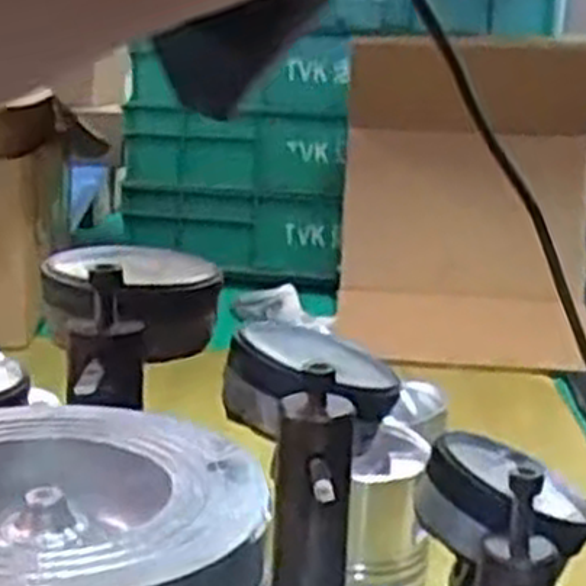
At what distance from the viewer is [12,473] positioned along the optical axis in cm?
22.6

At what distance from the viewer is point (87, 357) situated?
28.7cm

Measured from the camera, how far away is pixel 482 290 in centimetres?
122.2

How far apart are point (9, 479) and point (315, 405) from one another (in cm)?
9.8

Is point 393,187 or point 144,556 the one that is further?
point 393,187

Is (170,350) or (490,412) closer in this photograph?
(170,350)

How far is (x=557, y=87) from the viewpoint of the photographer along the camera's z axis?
116.6 cm

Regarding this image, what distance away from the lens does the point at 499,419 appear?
97.1cm

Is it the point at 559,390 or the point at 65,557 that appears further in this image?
the point at 559,390

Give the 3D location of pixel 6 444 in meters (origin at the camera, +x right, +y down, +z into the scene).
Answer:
(-0.060, 0.032, 0.227)

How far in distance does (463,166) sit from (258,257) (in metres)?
0.252

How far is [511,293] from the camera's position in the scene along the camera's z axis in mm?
1224

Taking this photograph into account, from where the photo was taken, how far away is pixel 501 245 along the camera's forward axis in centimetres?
124.0

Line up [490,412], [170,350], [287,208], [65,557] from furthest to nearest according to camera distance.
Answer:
[287,208] > [490,412] > [170,350] > [65,557]

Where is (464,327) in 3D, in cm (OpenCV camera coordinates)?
(18.9, 3.7, 120.7)

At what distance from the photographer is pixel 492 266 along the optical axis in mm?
1233

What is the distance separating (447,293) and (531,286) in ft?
0.317

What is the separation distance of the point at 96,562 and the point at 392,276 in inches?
41.02

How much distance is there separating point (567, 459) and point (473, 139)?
1.383 feet

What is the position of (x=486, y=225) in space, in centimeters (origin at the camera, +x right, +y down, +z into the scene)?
(21.9, -7.7, 123.9)

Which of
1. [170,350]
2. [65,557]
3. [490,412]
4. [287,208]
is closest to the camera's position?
[65,557]

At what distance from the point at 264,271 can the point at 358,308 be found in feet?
0.411

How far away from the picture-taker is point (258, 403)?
1.055 ft
